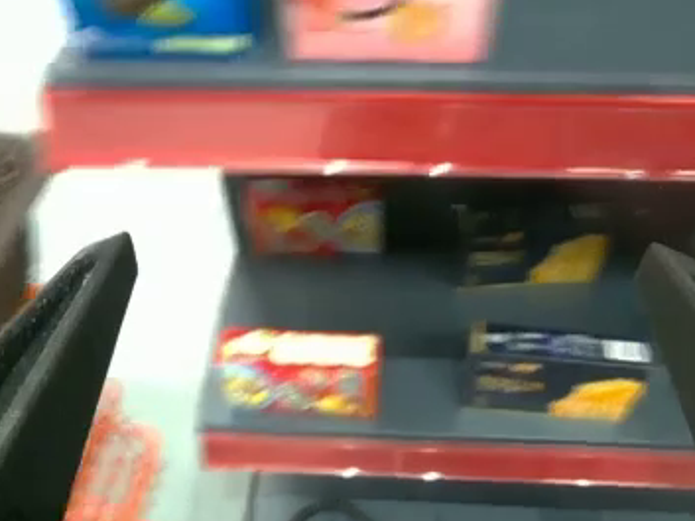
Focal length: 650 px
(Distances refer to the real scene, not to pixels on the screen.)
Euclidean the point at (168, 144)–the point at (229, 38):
2 inches
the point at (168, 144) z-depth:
11 inches
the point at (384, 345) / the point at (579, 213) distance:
9 inches
